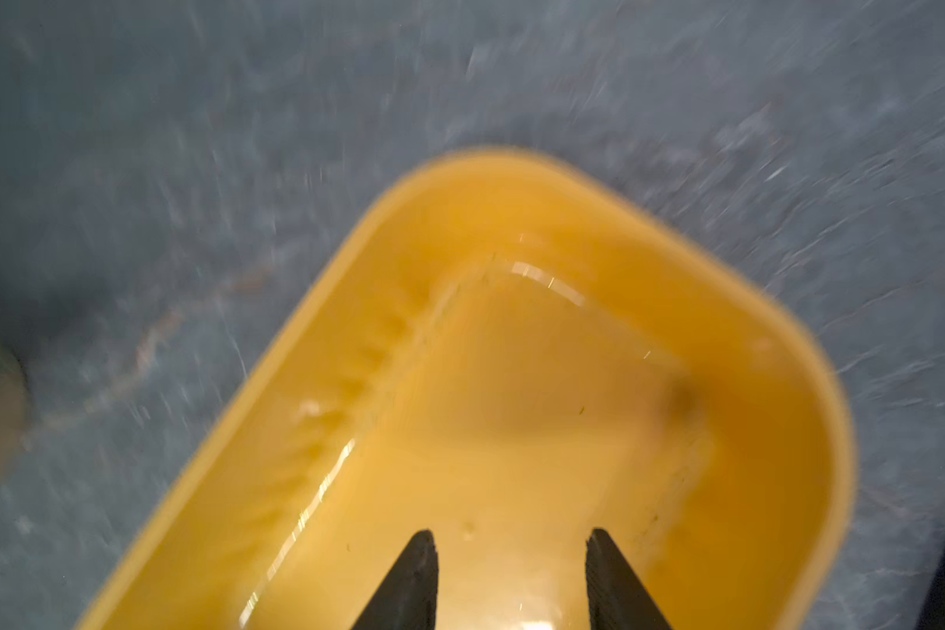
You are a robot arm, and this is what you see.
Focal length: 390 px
<question>Is the gripper pointing at the yellow tub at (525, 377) tightly enough, meaning within 20 mm?
[A] No
[B] Yes</question>
<answer>[B] Yes</answer>
<question>How far forward of the tool tip is the yellow tub, along the tool axis?
[A] 190 mm
[B] 94 mm</question>
<answer>[B] 94 mm</answer>
